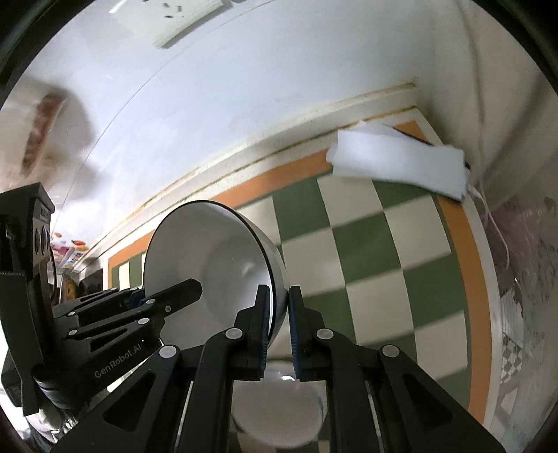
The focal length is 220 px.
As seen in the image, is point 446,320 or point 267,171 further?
point 267,171

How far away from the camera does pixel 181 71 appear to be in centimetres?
17.6

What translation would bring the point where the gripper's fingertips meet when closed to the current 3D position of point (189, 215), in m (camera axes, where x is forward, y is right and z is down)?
(0.004, -0.059, -0.050)

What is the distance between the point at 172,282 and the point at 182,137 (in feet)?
0.77

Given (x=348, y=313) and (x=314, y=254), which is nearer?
(x=348, y=313)

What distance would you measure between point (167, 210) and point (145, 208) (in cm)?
5.6

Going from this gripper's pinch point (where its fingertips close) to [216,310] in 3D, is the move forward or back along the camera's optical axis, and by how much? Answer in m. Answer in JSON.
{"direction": "forward", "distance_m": 0.040}

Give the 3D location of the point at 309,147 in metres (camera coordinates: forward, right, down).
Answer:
(0.319, 0.050, -0.140)

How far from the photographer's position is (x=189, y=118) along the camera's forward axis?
25.1 cm

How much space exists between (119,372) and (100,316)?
76 millimetres

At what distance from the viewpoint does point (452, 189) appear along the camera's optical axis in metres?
0.20

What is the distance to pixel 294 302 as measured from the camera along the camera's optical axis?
100mm

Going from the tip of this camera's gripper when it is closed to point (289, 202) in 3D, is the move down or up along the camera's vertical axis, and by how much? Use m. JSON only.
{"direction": "up", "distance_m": 0.086}

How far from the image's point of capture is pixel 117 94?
0.551 ft

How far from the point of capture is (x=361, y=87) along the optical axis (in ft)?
0.78

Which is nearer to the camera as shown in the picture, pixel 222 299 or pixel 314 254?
pixel 222 299

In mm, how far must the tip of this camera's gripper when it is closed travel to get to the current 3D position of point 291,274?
159

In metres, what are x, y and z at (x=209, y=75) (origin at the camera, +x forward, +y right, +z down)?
(0.194, -0.081, -0.191)

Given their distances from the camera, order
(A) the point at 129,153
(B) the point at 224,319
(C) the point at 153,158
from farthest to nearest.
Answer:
1. (C) the point at 153,158
2. (A) the point at 129,153
3. (B) the point at 224,319

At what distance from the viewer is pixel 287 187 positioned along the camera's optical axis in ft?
1.05

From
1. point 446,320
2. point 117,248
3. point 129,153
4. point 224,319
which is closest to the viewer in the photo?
point 224,319

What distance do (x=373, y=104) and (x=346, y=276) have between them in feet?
0.84

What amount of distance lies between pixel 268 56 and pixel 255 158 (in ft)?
0.60

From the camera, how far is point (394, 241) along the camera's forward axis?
9.42 inches

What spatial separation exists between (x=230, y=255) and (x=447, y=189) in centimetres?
26.4

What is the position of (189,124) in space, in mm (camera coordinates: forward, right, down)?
(262, -127, -160)

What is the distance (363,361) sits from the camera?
6.4 centimetres
